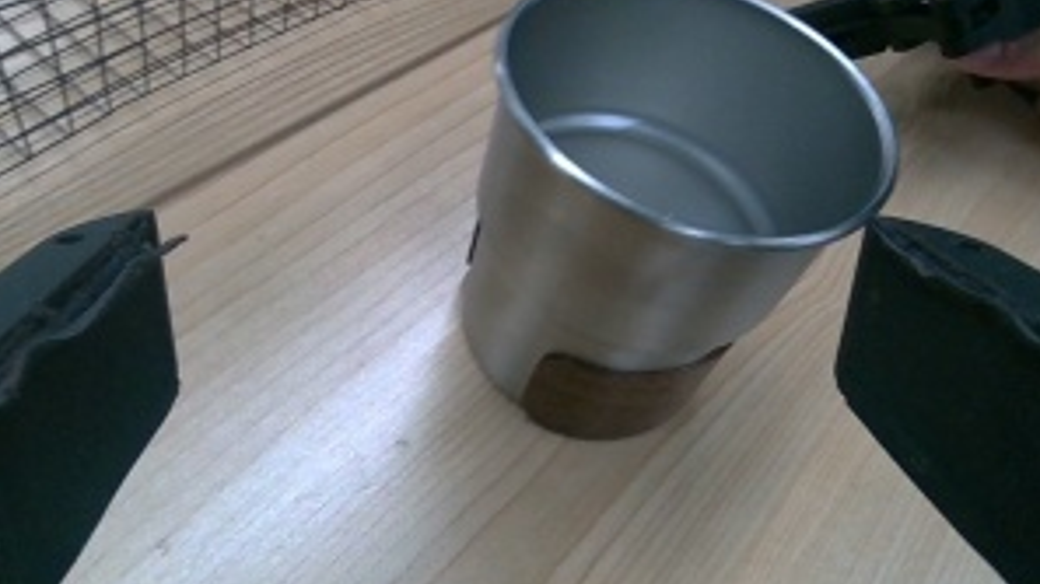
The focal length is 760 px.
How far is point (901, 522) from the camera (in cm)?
18.7
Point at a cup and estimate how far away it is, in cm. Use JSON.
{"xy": [691, 152], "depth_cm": 19.0}
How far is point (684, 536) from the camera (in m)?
0.178
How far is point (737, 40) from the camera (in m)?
0.175
